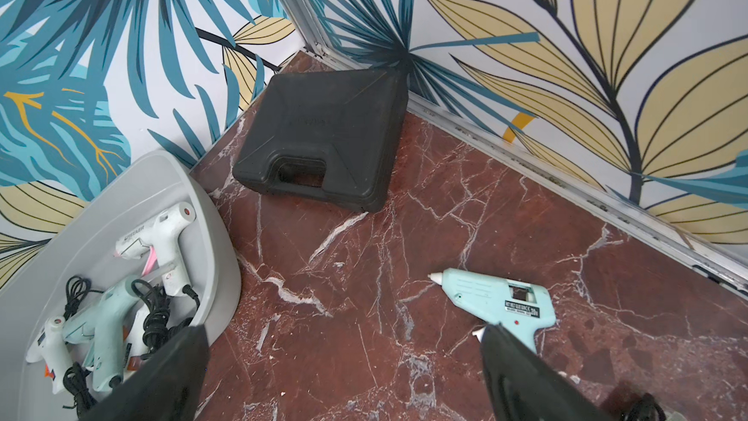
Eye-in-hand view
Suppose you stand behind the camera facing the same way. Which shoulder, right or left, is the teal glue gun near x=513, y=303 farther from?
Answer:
Left
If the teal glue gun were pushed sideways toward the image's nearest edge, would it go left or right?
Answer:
Right
